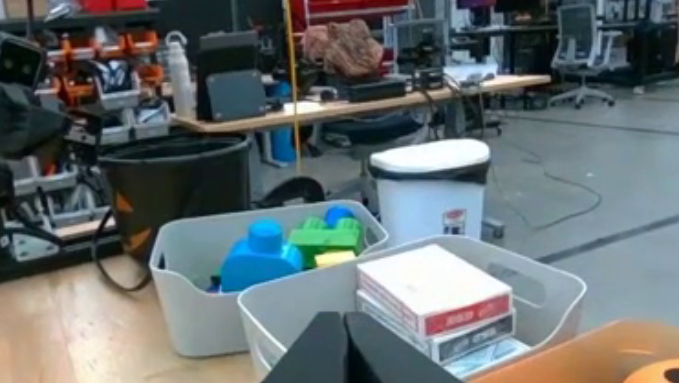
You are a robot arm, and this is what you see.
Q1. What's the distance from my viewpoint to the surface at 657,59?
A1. Roughly 646.9cm.

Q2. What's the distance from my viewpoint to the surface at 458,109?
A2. Roughly 337.7cm.

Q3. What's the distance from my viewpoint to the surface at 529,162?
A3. Roughly 457.1cm.

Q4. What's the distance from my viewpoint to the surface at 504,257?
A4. Roughly 44.3cm.

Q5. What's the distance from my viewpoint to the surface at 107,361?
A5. Roughly 45.7cm.

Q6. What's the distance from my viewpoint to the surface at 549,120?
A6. Roughly 582.1cm.

